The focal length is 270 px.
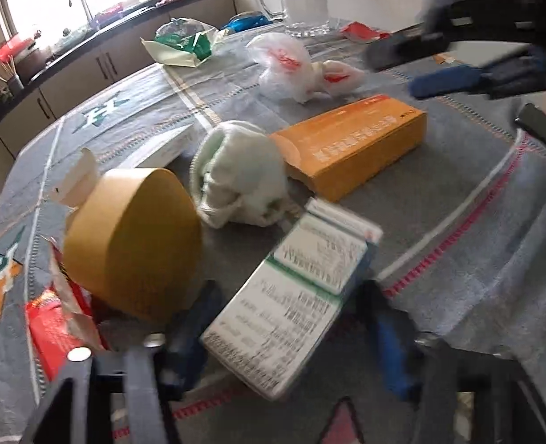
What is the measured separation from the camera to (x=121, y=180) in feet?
0.346

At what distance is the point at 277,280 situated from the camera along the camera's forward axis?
98 mm

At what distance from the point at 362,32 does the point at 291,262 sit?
1.319ft

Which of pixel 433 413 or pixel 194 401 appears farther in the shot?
pixel 194 401

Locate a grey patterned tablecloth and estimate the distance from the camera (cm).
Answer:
(494, 274), 10.9 cm

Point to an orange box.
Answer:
(351, 145)

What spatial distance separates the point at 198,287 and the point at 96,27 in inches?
71.62

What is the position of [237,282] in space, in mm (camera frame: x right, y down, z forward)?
(-18, 31, 138)

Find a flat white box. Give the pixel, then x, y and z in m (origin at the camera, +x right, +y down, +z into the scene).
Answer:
(160, 149), at (-0.088, -0.055, 0.194)

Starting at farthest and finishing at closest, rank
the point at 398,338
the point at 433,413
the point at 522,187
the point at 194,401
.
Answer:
the point at 522,187
the point at 194,401
the point at 398,338
the point at 433,413

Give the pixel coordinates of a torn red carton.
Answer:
[58,327]

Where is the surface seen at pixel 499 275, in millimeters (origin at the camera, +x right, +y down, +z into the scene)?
(121, 30, 108)

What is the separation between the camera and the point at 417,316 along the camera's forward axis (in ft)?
0.361

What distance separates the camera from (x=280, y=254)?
4.10 inches

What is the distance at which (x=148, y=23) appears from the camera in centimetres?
94.6

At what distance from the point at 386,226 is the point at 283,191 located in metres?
0.062

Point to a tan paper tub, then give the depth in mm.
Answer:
(133, 243), 100 mm

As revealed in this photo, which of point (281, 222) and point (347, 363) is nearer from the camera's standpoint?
point (347, 363)

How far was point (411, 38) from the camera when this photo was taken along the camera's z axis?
0.098 meters

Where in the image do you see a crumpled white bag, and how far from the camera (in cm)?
(240, 176), 12.2 cm

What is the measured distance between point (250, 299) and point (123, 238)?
0.177 feet

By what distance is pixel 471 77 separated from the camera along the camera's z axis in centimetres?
12.6

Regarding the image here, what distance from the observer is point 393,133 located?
15.6 cm
